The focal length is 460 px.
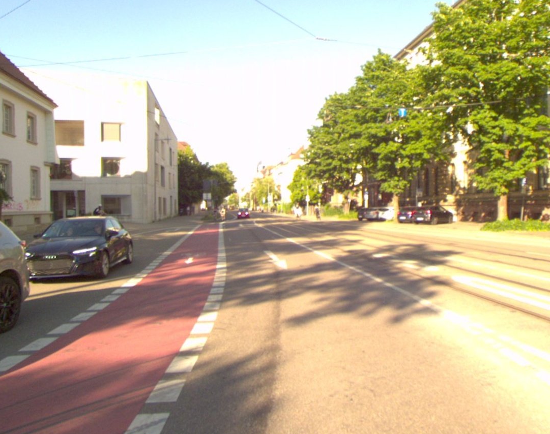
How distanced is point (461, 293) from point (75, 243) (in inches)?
332

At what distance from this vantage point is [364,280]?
33.0ft

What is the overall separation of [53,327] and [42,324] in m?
0.25

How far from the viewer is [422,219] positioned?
1408 inches

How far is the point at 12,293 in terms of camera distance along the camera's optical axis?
6720 millimetres

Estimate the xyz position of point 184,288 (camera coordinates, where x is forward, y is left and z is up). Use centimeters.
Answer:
(1008, 188, -152)

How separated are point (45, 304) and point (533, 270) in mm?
10916

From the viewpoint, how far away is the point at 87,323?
7269 millimetres

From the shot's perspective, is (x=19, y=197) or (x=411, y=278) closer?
(x=411, y=278)

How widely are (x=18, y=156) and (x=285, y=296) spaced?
74.2ft

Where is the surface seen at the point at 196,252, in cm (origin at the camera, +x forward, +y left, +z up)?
(1736, 280, -131)

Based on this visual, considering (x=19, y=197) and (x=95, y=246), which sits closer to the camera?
(x=95, y=246)

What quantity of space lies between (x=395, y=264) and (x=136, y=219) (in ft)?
119

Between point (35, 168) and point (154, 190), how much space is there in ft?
66.8

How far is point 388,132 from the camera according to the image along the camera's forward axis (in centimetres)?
4071

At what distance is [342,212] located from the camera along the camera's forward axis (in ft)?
216

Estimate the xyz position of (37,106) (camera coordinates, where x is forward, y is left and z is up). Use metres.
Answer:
(28.33, 13.81, 6.49)

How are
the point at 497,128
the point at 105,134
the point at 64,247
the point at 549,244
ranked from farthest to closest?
the point at 105,134 → the point at 497,128 → the point at 549,244 → the point at 64,247

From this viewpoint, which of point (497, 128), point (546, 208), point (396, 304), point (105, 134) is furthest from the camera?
point (105, 134)

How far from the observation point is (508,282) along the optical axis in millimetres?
9291

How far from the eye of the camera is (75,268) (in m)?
10.1

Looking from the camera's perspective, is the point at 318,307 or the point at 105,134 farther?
the point at 105,134

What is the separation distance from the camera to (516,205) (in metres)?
32.3
